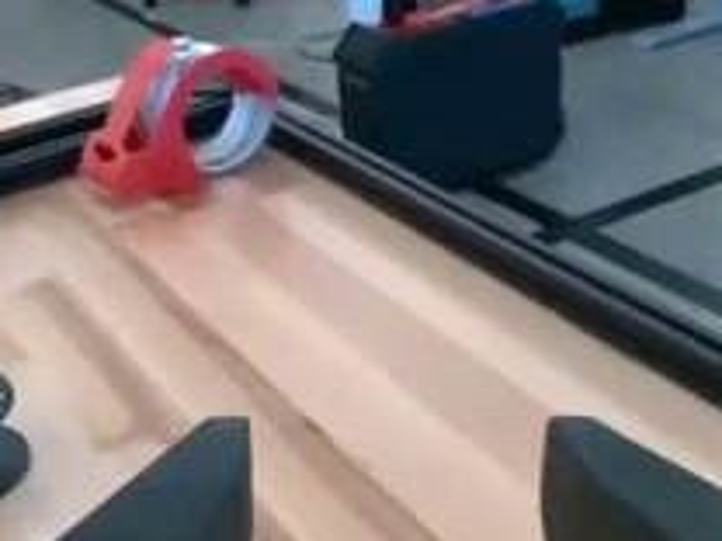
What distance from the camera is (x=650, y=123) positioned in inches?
103.60

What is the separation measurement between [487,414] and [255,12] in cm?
317.3

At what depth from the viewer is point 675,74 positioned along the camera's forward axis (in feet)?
9.445

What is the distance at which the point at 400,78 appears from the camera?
2.165 metres

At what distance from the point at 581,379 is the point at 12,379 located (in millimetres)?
258

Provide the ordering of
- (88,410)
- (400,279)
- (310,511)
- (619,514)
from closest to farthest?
(619,514) < (310,511) < (88,410) < (400,279)

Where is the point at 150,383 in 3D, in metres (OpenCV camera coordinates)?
(-0.096, 0.051, 0.499)

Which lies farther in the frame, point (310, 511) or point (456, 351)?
point (456, 351)

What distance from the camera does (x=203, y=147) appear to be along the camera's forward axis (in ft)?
2.374

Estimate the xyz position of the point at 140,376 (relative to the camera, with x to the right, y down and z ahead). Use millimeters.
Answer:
(-102, 49, 505)

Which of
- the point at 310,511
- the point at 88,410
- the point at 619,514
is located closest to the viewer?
the point at 619,514

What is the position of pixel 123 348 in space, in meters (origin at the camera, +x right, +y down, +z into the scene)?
(-0.115, 0.037, 0.528)

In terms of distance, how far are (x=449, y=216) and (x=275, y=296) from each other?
4.18 inches

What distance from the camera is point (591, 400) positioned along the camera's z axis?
0.467m

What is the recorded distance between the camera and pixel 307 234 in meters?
0.621

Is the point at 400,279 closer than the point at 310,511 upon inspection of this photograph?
No

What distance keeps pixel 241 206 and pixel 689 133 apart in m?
2.078

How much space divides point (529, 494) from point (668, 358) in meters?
0.104

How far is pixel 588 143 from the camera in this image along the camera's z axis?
254.6cm

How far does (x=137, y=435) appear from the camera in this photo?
1.527 ft

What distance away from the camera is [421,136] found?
2.252 meters

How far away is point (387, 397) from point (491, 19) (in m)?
1.862
